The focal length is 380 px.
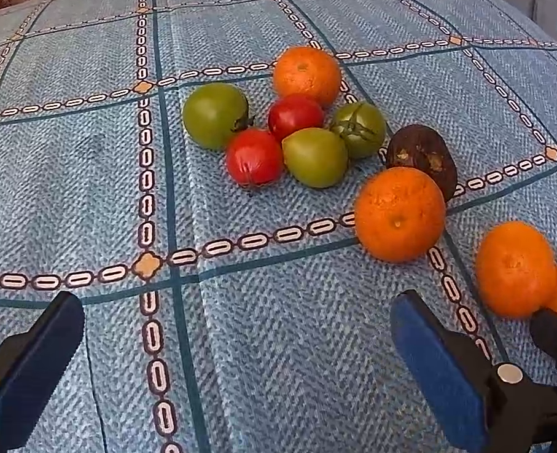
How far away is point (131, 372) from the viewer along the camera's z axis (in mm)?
127

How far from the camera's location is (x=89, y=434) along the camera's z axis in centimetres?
11.1

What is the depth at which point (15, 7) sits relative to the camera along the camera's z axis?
33.4 cm

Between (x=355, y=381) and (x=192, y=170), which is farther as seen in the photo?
(x=192, y=170)

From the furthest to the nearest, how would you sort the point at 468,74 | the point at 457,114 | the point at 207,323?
the point at 468,74 → the point at 457,114 → the point at 207,323

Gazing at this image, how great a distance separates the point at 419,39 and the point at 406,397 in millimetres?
264

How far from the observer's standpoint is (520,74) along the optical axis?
254 millimetres

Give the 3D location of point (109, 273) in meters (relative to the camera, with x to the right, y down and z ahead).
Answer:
(-0.071, 0.021, 0.150)

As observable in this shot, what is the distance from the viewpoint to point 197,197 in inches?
6.88

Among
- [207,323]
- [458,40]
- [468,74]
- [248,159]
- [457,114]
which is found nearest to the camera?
[207,323]

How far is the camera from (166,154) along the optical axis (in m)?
0.19

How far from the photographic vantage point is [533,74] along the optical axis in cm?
25.6

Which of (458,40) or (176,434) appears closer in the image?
(176,434)

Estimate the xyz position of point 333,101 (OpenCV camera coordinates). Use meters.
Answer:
(0.033, -0.071, 0.207)

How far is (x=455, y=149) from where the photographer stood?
0.20 meters

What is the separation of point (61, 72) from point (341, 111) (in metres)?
0.20

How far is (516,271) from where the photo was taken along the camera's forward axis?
0.429ft

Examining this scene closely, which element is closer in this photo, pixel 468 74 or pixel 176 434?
pixel 176 434

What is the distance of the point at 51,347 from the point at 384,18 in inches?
13.14

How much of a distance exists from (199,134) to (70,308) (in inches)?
4.34

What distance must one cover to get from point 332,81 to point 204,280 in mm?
127

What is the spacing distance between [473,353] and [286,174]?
129mm

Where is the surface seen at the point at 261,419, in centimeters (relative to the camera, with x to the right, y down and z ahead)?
(-0.4, 6.9, 12.2)
